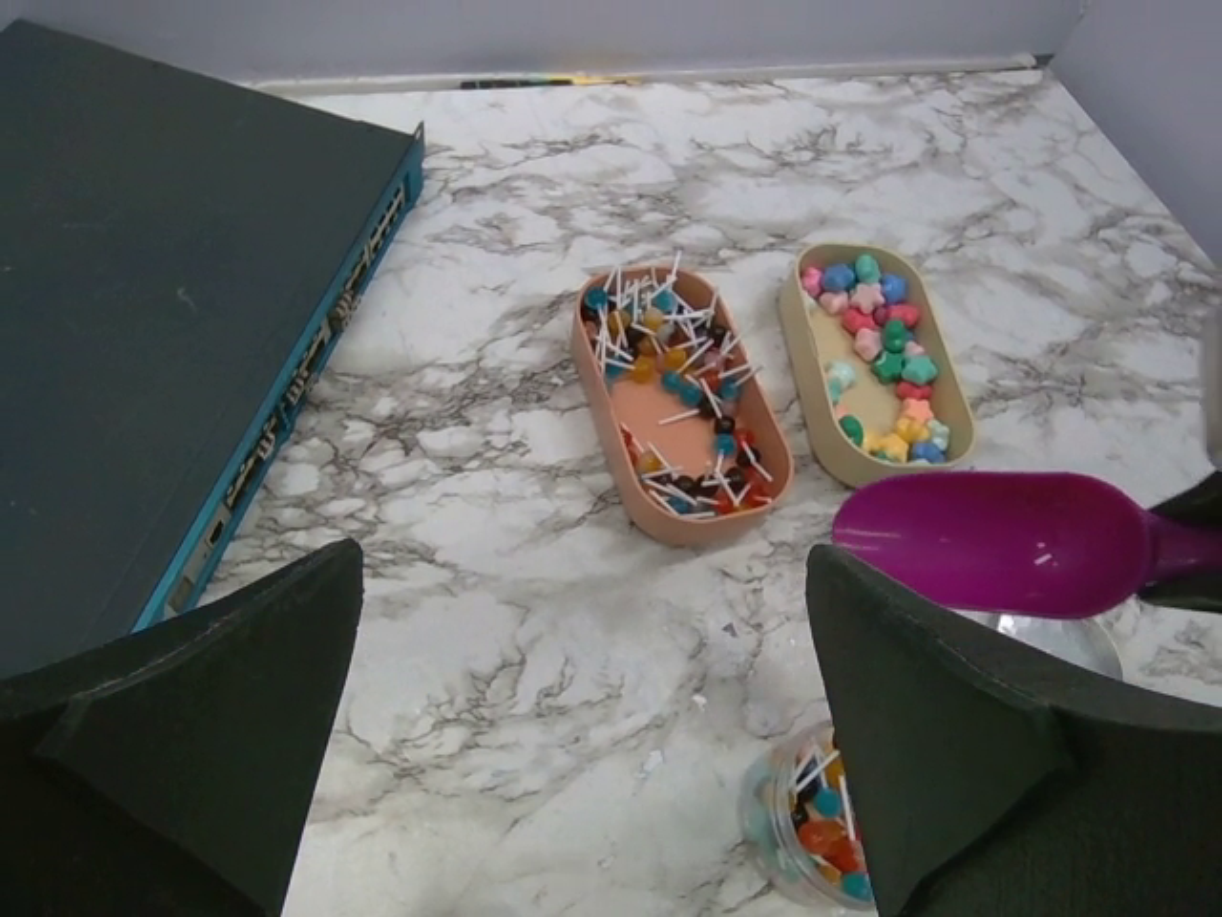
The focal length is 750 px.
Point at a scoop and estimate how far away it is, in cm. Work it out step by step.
Position in the image: (1045, 545)
Endpoints: (1027, 474), (1027, 614)
Size in the image = 614 - 474 = 140 px
True size ≈ 5.6 cm
Depth = focal length · true size / size in the image = 750 · 5.6 / 140 = 30.0 cm
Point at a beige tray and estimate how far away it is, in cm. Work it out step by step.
Position in the image: (816, 339)
Endpoints: (794, 378), (944, 342)
Size in the image = √((944 - 794)² + (378 - 342)²) = 154 px
True size ≈ 11.3 cm
Depth = focal length · true size / size in the image = 750 · 11.3 / 154 = 55.0 cm
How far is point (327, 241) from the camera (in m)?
0.47
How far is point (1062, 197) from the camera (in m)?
0.70
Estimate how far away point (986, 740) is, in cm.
7.8
